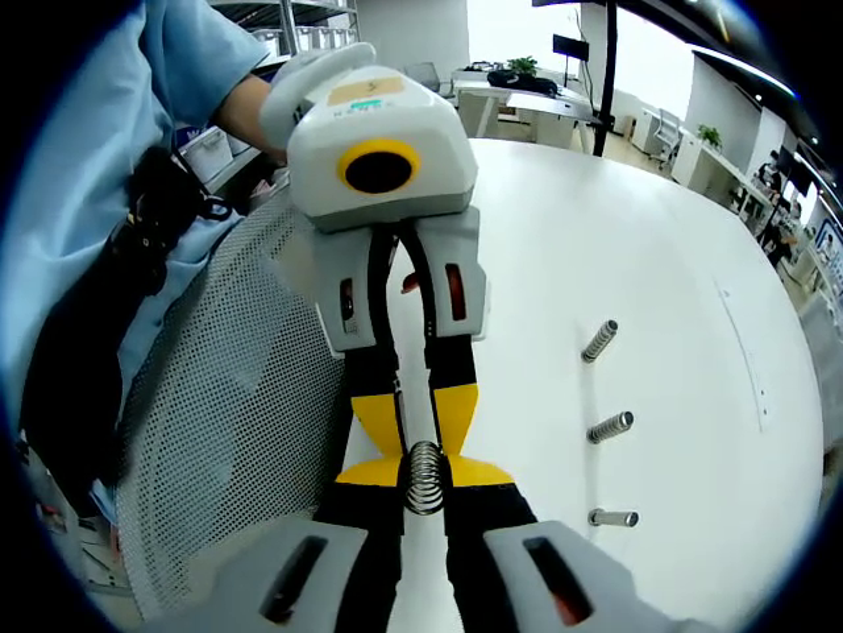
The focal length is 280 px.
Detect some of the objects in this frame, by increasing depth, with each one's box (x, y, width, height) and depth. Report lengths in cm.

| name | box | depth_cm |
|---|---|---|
| metal bolt | [589, 508, 50, 20] | 15.6 |
| white desk | [453, 79, 141, 69] | 188.3 |

